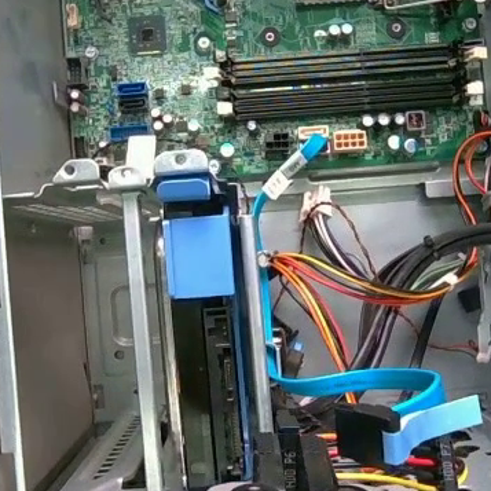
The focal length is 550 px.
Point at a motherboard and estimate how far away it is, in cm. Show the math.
Location: (231, 32)
Opposite edges: (66, 43), (476, 43)
Span in the image = 476 − 66 = 410 px
Real span ≈ 23.7 cm
Distance = focal length × real span / span in the image = 550 × 23.7 / 410 = 31.8 cm
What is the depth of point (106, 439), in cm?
27.2
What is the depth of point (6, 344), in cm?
16.5
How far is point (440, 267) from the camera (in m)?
0.29
